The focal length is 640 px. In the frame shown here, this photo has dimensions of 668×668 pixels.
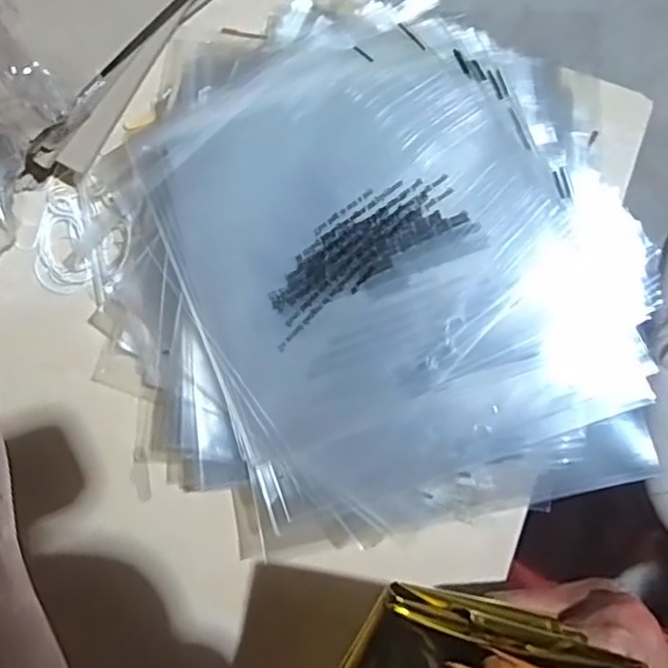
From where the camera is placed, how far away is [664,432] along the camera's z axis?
70.5 centimetres

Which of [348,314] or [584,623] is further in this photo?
[348,314]

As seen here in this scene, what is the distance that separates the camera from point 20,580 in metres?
0.228

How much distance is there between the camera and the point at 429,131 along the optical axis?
0.350m

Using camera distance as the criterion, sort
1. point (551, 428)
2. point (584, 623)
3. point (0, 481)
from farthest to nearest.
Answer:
point (551, 428), point (584, 623), point (0, 481)

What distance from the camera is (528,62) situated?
1.186ft

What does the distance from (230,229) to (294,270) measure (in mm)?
42

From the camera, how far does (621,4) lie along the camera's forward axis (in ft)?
4.082

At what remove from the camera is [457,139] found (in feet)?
1.146

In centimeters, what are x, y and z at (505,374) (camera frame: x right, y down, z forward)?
(8.8, 1.8, 33.4)

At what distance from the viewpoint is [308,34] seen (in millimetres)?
376

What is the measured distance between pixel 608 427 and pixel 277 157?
0.741 ft

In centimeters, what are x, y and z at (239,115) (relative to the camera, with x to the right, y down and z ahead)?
(-5.4, -12.8, 35.5)

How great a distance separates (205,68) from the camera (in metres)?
0.362

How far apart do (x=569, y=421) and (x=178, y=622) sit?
0.225 m

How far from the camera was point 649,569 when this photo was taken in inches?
43.71

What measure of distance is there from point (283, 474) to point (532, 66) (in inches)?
10.64

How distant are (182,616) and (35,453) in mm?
115

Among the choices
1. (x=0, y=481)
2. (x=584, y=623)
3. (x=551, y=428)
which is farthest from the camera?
(x=551, y=428)

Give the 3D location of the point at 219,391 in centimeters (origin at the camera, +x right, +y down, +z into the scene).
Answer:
(-5.9, 2.7, 33.7)

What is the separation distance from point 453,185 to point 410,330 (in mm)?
84

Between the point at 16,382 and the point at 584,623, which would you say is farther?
the point at 16,382
